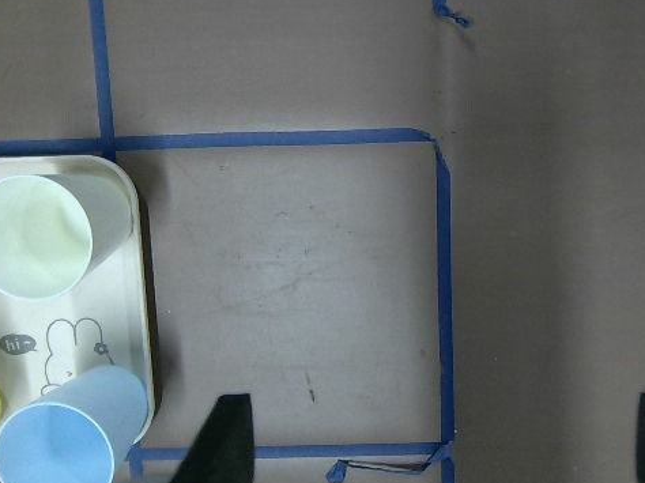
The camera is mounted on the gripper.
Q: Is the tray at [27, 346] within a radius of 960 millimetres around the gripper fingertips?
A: yes
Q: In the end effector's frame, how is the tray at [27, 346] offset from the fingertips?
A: 298 millimetres left, 104 millimetres down, 304 millimetres forward
